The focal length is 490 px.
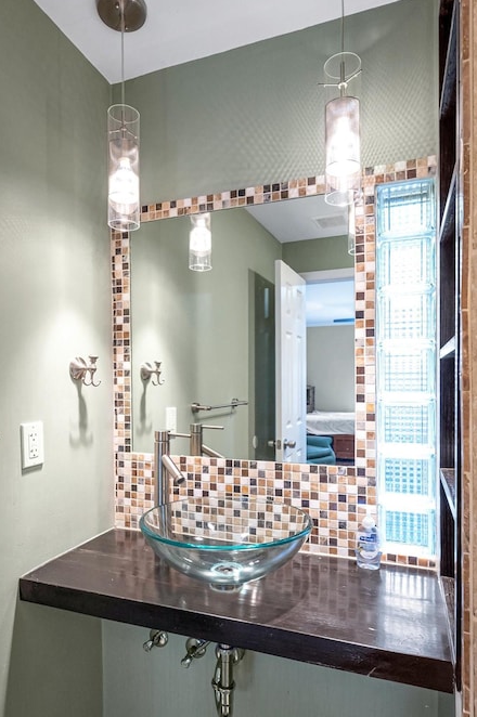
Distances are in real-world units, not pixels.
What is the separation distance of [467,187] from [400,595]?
91 centimetres

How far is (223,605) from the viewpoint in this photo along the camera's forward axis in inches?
41.8

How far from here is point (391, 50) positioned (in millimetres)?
1447

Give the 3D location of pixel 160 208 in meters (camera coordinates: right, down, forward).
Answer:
(-0.26, -0.50, 1.72)

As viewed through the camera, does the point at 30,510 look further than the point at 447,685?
Yes

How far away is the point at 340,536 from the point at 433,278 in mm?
760

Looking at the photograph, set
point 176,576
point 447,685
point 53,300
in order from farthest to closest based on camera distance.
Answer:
1. point 53,300
2. point 176,576
3. point 447,685

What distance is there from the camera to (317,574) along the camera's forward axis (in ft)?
4.10

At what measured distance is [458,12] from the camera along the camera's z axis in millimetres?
805

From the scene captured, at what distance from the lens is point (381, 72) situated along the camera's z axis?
145 centimetres

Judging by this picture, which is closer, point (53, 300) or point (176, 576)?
point (176, 576)

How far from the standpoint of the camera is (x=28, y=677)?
1.28m

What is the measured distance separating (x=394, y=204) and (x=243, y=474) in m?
0.90

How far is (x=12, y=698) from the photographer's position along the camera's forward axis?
1.22 meters

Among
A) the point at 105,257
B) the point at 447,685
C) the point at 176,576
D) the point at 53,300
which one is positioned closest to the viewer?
the point at 447,685

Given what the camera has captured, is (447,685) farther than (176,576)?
No

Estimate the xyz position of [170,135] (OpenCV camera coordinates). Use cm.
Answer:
(-22, -72, 171)

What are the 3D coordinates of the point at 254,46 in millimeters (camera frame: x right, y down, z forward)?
(50, -949, 1622)

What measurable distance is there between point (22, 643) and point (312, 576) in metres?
0.83

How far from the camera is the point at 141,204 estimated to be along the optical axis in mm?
1760

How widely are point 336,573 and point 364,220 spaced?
0.98 meters

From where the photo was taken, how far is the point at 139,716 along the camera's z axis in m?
1.53

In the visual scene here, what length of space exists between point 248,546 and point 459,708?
48 centimetres
